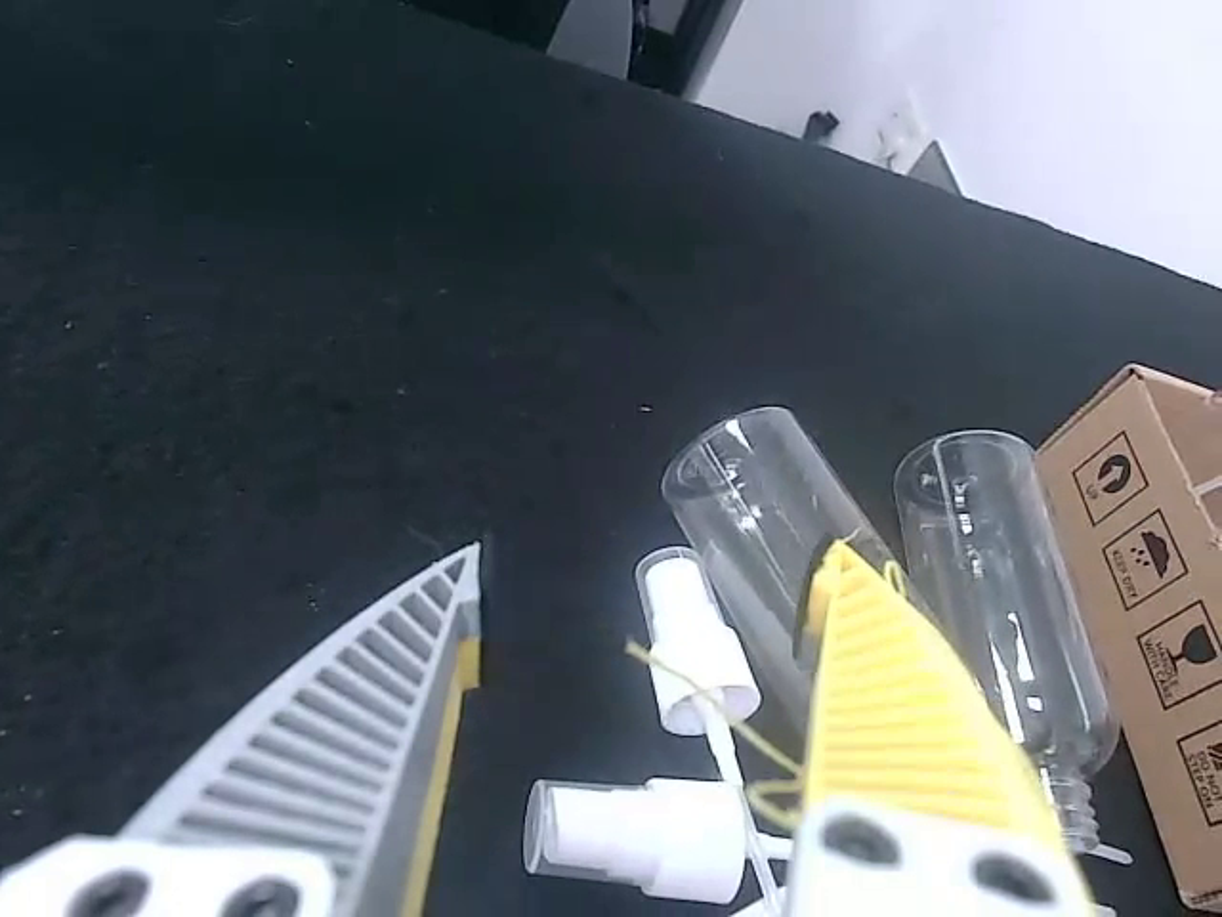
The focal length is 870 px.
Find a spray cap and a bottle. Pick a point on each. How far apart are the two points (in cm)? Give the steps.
Spray cap: pixel (669, 839), depth ≈ 16.9 cm
Bottle: pixel (986, 562), depth ≈ 23.1 cm
Offset in the image plane ≈ 10.0 cm
Depth offset = 23.1 - 16.9 = 6.2 cm
Total distance = √(offset in the image plane² + depth offset²) = √(10.0² + 6.2²) = 11.8 cm
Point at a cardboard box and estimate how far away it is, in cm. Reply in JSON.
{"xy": [1131, 469], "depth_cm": 26.4}
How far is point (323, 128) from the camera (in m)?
0.297
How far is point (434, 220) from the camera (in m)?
0.287
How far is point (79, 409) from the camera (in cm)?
20.3
